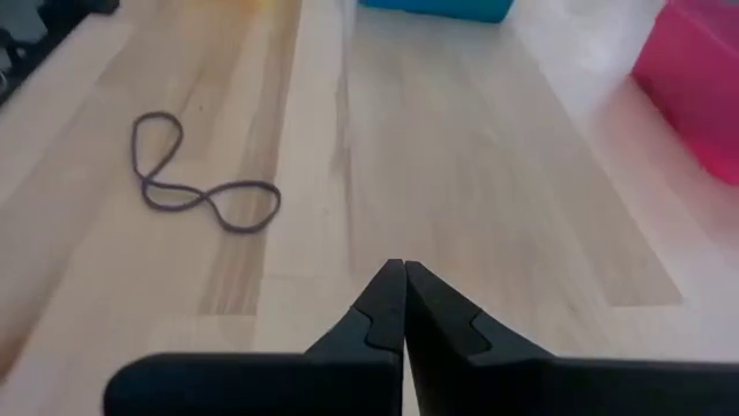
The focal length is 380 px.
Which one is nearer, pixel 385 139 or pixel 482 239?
pixel 482 239

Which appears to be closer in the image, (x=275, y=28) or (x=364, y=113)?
(x=364, y=113)

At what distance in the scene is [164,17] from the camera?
347 mm

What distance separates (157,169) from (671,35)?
428 millimetres

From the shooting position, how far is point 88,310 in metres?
0.170

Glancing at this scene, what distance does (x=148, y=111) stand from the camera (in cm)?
26.0

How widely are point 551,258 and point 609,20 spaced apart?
0.415 metres

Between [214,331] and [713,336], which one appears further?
[713,336]

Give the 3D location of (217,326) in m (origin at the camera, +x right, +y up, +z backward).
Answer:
(-0.072, -0.054, -0.172)

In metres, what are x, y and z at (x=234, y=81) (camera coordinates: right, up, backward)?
(-0.109, 0.102, -0.295)

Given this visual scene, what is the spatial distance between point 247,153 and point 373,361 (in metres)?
0.232

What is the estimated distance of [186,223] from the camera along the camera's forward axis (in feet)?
0.673

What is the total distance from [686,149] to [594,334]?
0.718ft

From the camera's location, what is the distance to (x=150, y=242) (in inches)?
7.68

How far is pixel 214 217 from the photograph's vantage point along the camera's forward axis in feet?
0.689

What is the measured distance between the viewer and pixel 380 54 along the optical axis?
1.139ft

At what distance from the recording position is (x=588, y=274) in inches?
8.46
